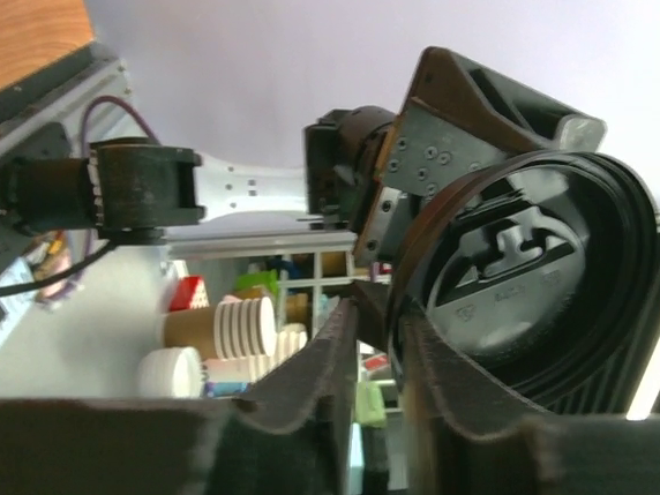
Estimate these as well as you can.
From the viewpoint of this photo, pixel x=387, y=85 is 71.4 centimetres away.
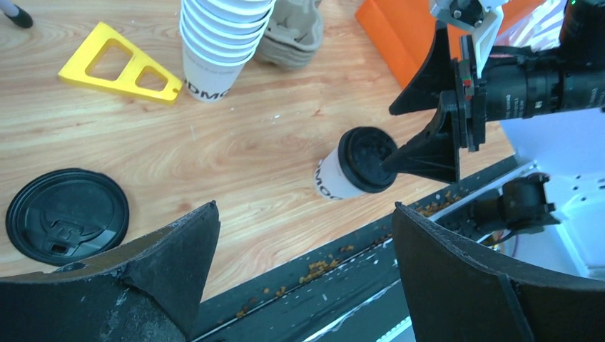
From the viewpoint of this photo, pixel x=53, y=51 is 37.9 centimetres away.
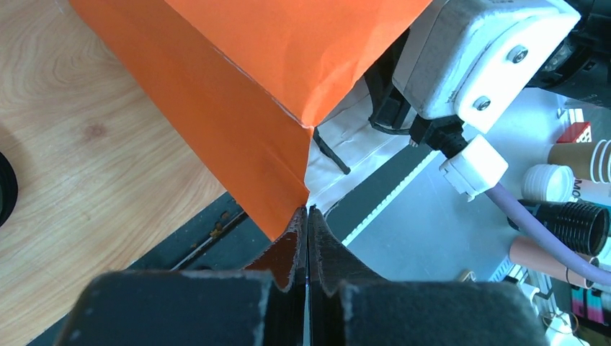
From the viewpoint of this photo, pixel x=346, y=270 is 7.6 centimetres away.
